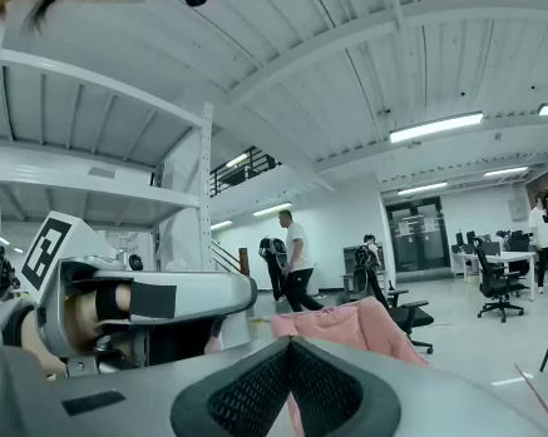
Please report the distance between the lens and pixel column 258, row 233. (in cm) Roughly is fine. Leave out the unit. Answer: 525
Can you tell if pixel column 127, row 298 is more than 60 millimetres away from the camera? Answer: Yes.
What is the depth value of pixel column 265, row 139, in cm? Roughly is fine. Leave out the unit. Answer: 245
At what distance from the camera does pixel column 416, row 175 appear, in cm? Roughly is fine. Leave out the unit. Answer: 394
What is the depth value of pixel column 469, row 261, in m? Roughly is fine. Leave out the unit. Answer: 3.15
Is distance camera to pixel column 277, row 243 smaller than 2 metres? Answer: No.
